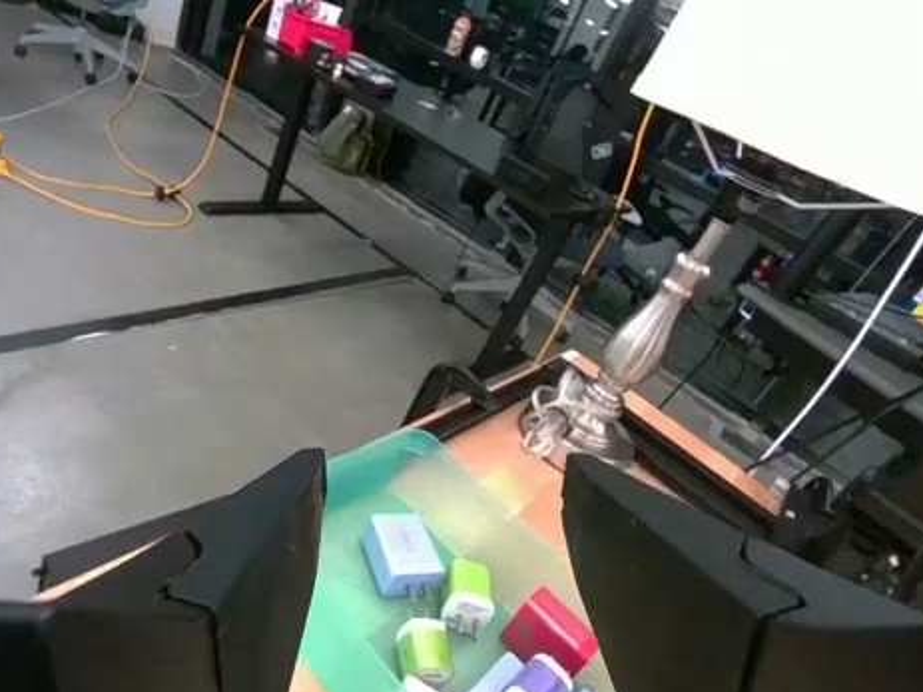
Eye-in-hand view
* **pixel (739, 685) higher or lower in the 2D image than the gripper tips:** lower
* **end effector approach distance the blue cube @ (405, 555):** 30.3 centimeters
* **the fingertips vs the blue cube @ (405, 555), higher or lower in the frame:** higher
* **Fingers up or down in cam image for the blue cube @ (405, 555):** down
